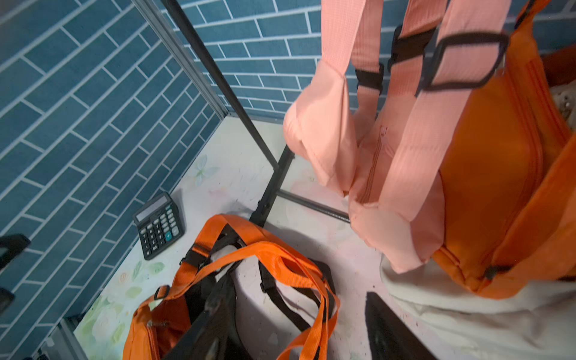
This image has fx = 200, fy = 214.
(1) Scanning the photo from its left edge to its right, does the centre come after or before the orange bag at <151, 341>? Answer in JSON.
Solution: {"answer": "after"}
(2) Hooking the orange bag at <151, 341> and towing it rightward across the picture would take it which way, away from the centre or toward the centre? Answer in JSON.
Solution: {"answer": "toward the centre"}
